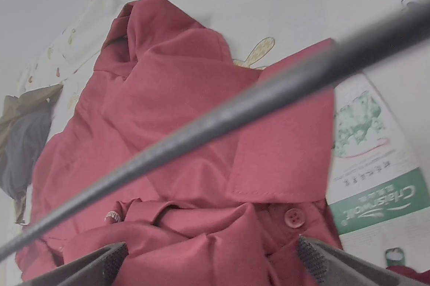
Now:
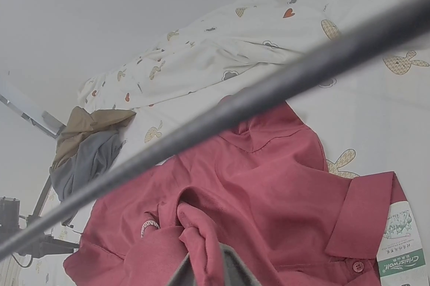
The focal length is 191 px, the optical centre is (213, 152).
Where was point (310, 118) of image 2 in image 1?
[216, 20]
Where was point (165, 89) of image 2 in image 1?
[83, 50]
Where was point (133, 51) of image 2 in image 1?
[62, 23]
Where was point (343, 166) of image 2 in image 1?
[256, 62]
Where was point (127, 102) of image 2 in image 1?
[57, 78]
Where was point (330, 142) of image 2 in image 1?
[238, 37]
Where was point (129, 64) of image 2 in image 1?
[57, 38]
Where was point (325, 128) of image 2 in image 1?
[233, 24]
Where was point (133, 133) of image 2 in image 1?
[61, 106]
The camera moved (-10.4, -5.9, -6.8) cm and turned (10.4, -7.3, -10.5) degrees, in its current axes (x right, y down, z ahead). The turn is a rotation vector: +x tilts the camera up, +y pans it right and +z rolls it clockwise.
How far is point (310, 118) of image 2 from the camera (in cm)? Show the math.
In image 1: (216, 20)
Lens distortion: too large to triangulate
Estimated depth ≈ 29.0 cm
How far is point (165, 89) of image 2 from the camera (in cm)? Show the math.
In image 1: (83, 50)
Lens distortion: too large to triangulate
Estimated depth ≈ 62.3 cm
